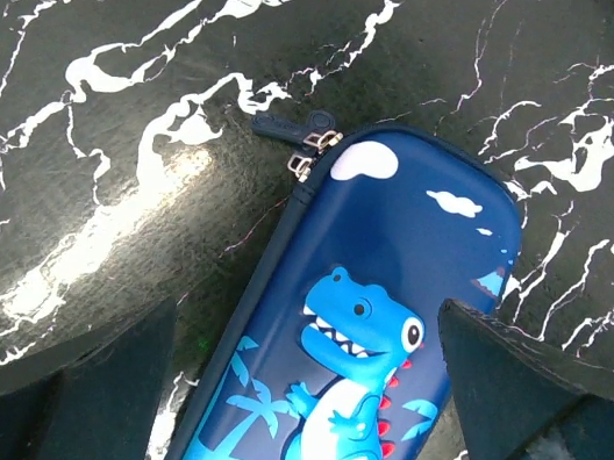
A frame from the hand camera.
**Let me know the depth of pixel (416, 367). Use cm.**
Approximately 18.5cm.

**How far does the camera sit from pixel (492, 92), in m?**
Close to 0.224m.

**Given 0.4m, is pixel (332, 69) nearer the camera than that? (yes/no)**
Yes

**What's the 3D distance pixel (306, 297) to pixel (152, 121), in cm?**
Close to 10.6cm.

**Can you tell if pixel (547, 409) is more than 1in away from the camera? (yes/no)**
Yes

